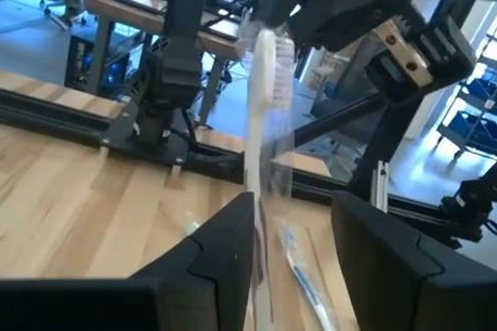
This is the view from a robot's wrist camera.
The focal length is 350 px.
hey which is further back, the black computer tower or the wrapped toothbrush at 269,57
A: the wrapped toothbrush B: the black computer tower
B
